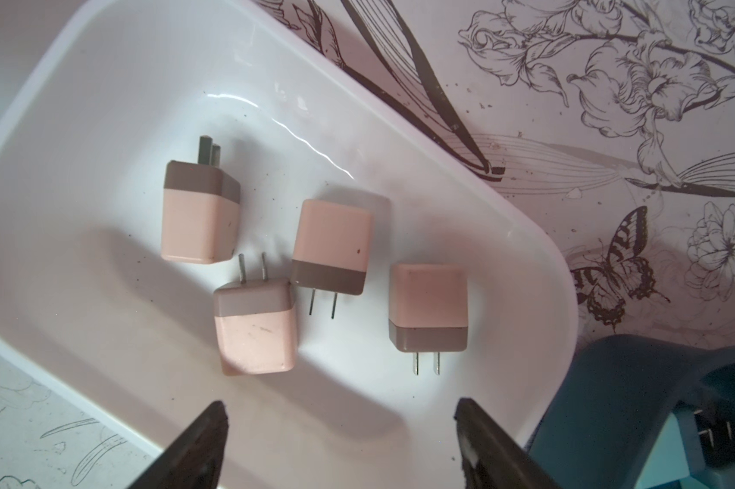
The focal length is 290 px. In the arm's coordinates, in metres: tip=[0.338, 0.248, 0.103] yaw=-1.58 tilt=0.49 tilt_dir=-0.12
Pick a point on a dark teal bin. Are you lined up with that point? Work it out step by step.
Dark teal bin: pixel (607, 402)
Where the gripper would land: (336, 340)
Gap right in the image ≈ 0.144 m
Gap up in the image ≈ -0.022 m
Image right, in the arm's axes = (cos(yaw), sin(yaw)) = (cos(-1.58), sin(-1.58)) = (-0.009, -1.000)
Image up, in the arm's axes = (-sin(yaw), cos(yaw)) = (1.000, -0.009)
Move = gap right * image right + gap up * image up = 0.144 * (-0.009, -1.000) + (-0.022) * (1.000, -0.009) = (-0.023, -0.144) m
Target = tip + move = (0.338, 0.248) + (-0.023, -0.144) = (0.315, 0.104) m
Distance to move = sqrt((-0.023)^2 + (-0.144)^2) = 0.146 m
Lined up (within 0.02 m)? 0.146 >= 0.02, so no
